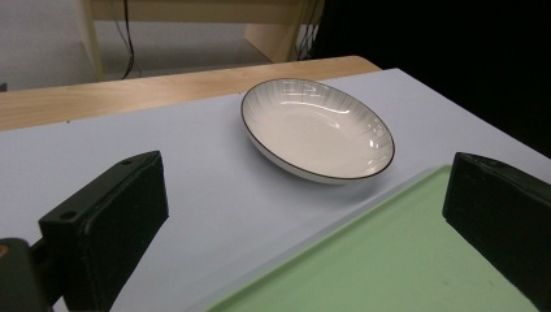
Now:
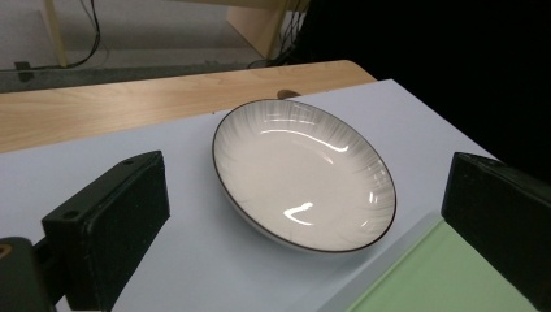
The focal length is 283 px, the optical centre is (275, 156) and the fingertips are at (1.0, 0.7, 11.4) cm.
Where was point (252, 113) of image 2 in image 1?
[271, 89]
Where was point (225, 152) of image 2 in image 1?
[251, 116]
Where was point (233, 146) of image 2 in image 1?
[257, 113]
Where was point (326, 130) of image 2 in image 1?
[335, 101]
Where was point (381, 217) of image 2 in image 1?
[382, 157]
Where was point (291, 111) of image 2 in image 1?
[304, 87]
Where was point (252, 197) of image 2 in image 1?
[275, 147]
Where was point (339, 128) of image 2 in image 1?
[346, 99]
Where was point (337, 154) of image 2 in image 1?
[344, 119]
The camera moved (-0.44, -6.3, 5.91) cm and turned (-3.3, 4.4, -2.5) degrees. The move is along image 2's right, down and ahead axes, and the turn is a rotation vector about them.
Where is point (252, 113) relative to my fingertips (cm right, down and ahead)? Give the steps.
Same point in image 1: (271, 89)
Lens distortion: small
With the camera's turn undone = (271, 89) rotated by (3.3, -4.4, 2.5) degrees = (252, 71)
Parallax in y = 71 − 113 = -42 px
Pixels from centre = 71 − 156 = -85 px
Depth = (focal length × move down − pixels from centre × move ahead) / parallax = (283 × (-6.3) − (-85) × 5.91) / (-42) = (-1782.9 − (-502.35)) / (-42) = -1280.55 / (-42) = 30.5 cm
Right of the camera = (x − centre x) × depth / focal length = (252 − 275) × 30.5 / 283 = -2.5 cm
Down from the camera = (y − centre y) × depth / focal length = (113 − 156) × 30.5 / 283 = -4.6 cm
From the fingertips = (right, down, depth) − fingertips = (-2.5, -4.6, 30.5) − (1.0, 0.7, 11.4) = (-3.5, -5.3, 19.1) cm
Between the fingers? no
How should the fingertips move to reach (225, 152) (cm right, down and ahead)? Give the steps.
Same point in image 1: (251, 116)
Lens distortion: small
With the camera's turn undone = (251, 116) rotated by (3.3, -4.4, 2.5) degrees = (231, 97)
Parallax in y = 97 − 152 = -55 px
Pixels from centre = 97 − 156 = -59 px
Depth = (focal length × move down − pixels from centre × move ahead) / parallax = (283 × (-6.3) − (-59) × 5.91) / (-55) = (-1782.9 − (-348.69)) / (-55) = -1434.21 / (-55) = 26.1 cm
Right of the camera = (x − centre x) × depth / focal length = (225 − 275) × 26.1 / 283 = -4.6 cm
Down from the camera = (y − centre y) × depth / focal length = (152 − 156) × 26.1 / 283 = -0.4 cm
From the fingertips = (right, down, depth) − fingertips = (-4.6, -0.4, 26.1) − (1.0, 0.7, 11.4) = (-5.6, -1.1, 14.7) cm
Between the fingers? no
